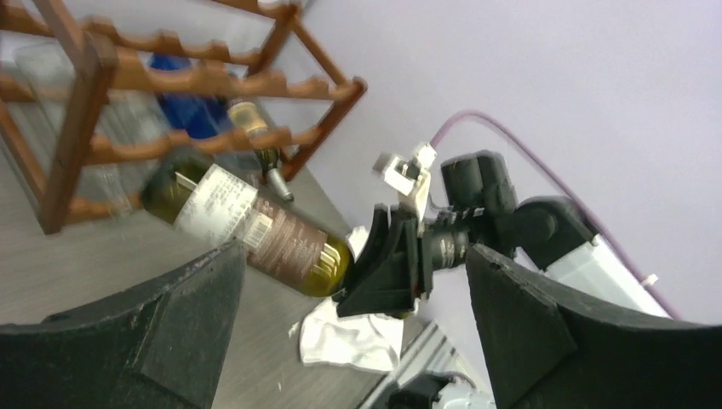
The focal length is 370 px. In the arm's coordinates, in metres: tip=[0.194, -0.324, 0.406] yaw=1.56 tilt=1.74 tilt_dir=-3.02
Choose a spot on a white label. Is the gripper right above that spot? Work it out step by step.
White label: at (216, 208)
Where the gripper would land: below the picture
Gap right in the picture ~ -0.041 m
Gap up in the picture ~ 0.141 m
Picture right, in the arm's axes = (cos(yaw), sin(yaw)) = (cos(1.56), sin(1.56)) = (0.011, 1.000)
Picture up, in the arm's axes = (-sin(yaw), cos(yaw)) = (-1.000, 0.011)
Move = gap right * picture right + gap up * picture up = -0.041 * (0.011, 1.000) + 0.141 * (-1.000, 0.011) = (-0.141, -0.039) m
Goal = tip + move = (0.194, -0.324) + (-0.141, -0.039) = (0.053, -0.363) m
Distance to move = sqrt((-0.141)**2 + (-0.039)**2) = 0.146 m
Lined up (within 0.02 m)? 0.146 >= 0.02, so no
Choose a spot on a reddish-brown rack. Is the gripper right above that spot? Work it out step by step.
Reddish-brown rack: at (101, 51)
Where the gripper would land: below the picture
Gap right in the picture ~ -0.178 m
Gap up in the picture ~ 0.204 m
Picture right, in the arm's axes = (cos(yaw), sin(yaw)) = (cos(1.56), sin(1.56)) = (0.011, 1.000)
Picture up, in the arm's axes = (-sin(yaw), cos(yaw)) = (-1.000, 0.011)
Move = gap right * picture right + gap up * picture up = -0.178 * (0.011, 1.000) + 0.204 * (-1.000, 0.011) = (-0.206, -0.176) m
Goal = tip + move = (0.194, -0.324) + (-0.206, -0.176) = (-0.012, -0.500) m
Distance to move = sqrt((-0.206)**2 + (-0.176)**2) = 0.271 m
Lined up (within 0.02 m)? 0.271 >= 0.02, so no
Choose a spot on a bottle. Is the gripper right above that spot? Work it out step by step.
Bottle: at (197, 196)
Where the gripper would land: below the picture
Gap right in the picture ~ -0.060 m
Gap up in the picture ~ 0.143 m
Picture right, in the arm's axes = (cos(yaw), sin(yaw)) = (cos(1.56), sin(1.56)) = (0.011, 1.000)
Picture up, in the arm's axes = (-sin(yaw), cos(yaw)) = (-1.000, 0.011)
Move = gap right * picture right + gap up * picture up = -0.060 * (0.011, 1.000) + 0.143 * (-1.000, 0.011) = (-0.144, -0.058) m
Goal = tip + move = (0.194, -0.324) + (-0.144, -0.058) = (0.050, -0.382) m
Distance to move = sqrt((-0.144)**2 + (-0.058)**2) = 0.155 m
Lined up (within 0.02 m)? 0.155 >= 0.02, so no
